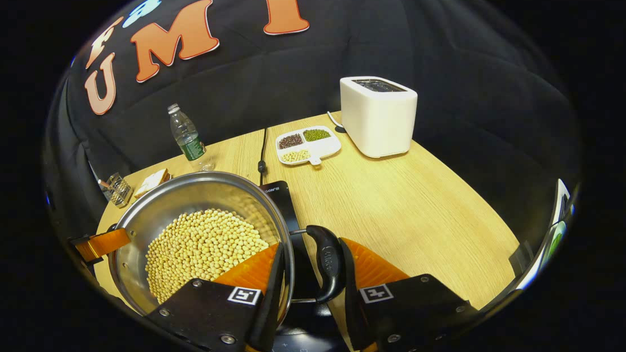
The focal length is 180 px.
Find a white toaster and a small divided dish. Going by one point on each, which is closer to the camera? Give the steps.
White toaster: pixel (378, 101), depth ≈ 26.5 cm
Small divided dish: pixel (322, 147), depth ≈ 41.6 cm
Comparison: 26.5 < 41.6
Closer to the camera: white toaster
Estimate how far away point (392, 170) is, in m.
0.327
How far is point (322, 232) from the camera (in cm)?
13.9
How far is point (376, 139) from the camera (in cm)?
32.1
